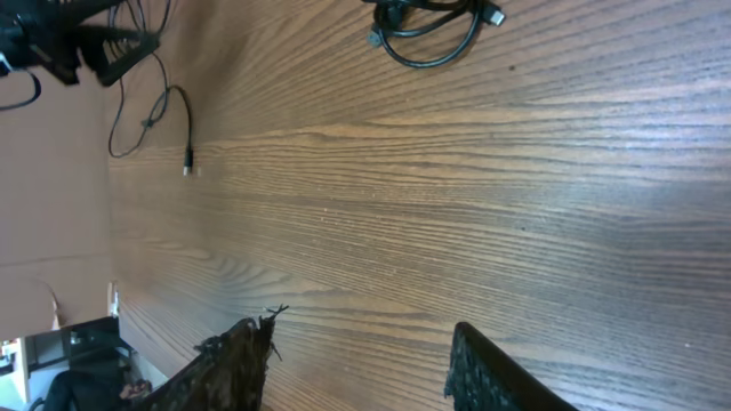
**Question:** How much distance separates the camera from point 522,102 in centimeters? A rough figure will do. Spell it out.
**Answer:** twenty-five centimetres

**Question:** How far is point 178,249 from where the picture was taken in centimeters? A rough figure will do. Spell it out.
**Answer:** sixty-one centimetres

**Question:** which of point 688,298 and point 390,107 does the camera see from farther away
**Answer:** point 390,107

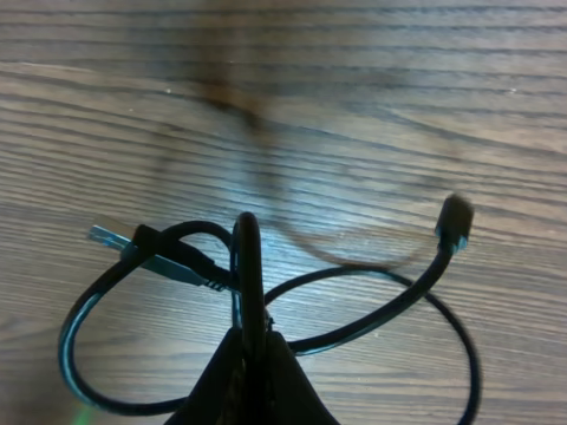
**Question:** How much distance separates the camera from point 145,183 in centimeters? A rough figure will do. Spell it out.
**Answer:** eighteen centimetres

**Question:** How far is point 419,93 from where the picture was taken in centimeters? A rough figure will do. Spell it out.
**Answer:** fifteen centimetres

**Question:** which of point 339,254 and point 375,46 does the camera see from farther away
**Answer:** point 339,254

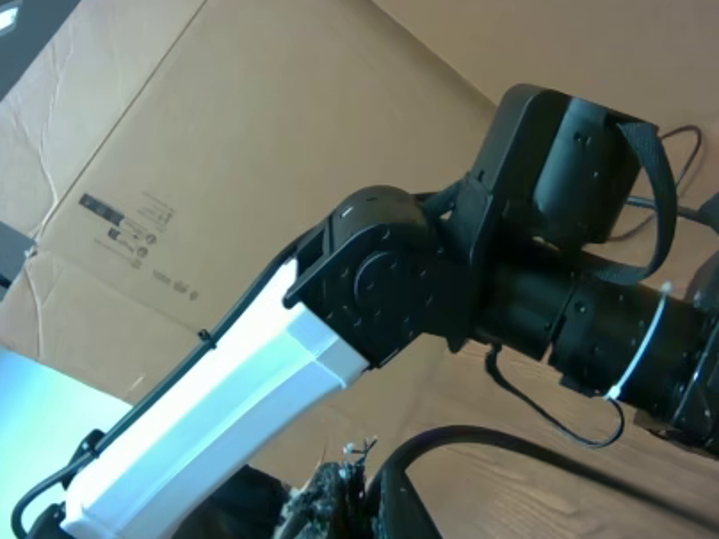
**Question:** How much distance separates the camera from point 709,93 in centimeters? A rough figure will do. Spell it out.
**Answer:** seventy-three centimetres

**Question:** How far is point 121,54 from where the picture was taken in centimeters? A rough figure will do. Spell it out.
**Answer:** ninety-three centimetres

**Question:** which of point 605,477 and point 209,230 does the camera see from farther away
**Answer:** point 209,230

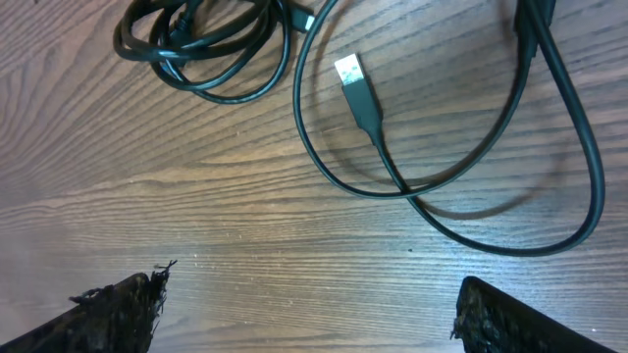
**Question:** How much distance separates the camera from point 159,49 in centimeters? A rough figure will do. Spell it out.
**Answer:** thirteen centimetres

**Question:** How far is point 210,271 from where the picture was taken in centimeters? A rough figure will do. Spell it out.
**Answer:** twenty-nine centimetres

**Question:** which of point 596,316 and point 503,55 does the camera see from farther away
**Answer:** point 596,316

